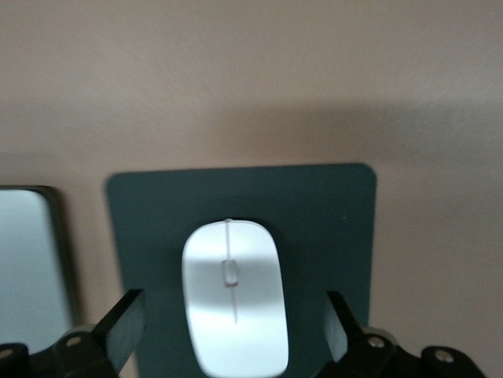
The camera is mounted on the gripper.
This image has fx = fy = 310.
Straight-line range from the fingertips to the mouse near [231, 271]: 2.0 cm.
